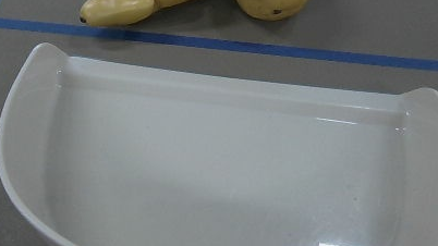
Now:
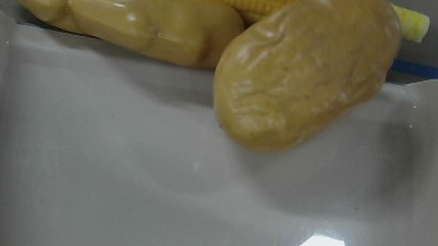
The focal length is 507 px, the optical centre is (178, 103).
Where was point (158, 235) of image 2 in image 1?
[188, 217]
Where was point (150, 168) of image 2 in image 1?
[175, 165]
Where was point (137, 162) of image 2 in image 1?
[163, 162]
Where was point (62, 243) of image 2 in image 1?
[112, 231]
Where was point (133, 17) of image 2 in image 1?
moved
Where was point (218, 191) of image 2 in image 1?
[233, 177]
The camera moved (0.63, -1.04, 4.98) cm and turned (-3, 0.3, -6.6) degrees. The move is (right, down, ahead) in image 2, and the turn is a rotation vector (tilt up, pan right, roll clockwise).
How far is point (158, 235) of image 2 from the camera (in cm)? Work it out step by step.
Match in image 1: (188, 217)
Lens distortion: small
With the camera's turn undone = (188, 217) rotated by (3, -0.3, 6.6) degrees = (174, 190)
Disparity in y = 190 - 235 = -45 px
Pixels from centre = 190 - 103 = 87 px
Depth = (focal length × move down - pixels from centre × move ahead) / disparity = (507 × (-1.04) - 87 × 4.98) / (-45) = (-527.28 - 433.26) / (-45) = -960.54 / (-45) = 21.3 cm
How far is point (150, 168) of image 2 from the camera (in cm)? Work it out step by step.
Match in image 1: (175, 165)
Lens distortion: small
With the camera's turn undone = (175, 165) rotated by (3, -0.3, 6.6) degrees = (167, 137)
Disparity in y = 137 - 168 = -31 px
Pixels from centre = 137 - 103 = 34 px
Depth = (focal length × move down - pixels from centre × move ahead) / disparity = (507 × (-1.04) - 34 × 4.98) / (-31) = (-527.28 - 169.32) / (-31) = -696.6 / (-31) = 22.5 cm
